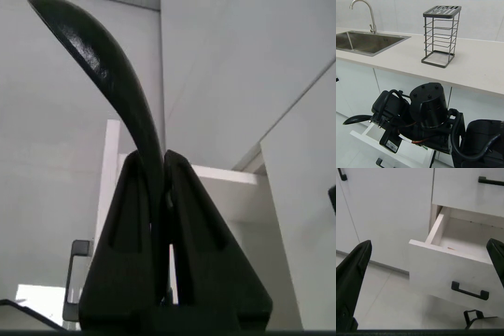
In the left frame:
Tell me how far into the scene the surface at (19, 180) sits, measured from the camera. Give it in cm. 85.5 centimetres
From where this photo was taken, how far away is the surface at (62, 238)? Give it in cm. 79.9 centimetres
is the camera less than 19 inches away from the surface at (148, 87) No
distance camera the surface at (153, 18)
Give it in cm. 142.1 centimetres
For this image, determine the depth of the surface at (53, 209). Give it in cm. 83.4 centimetres
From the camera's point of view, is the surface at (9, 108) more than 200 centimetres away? No
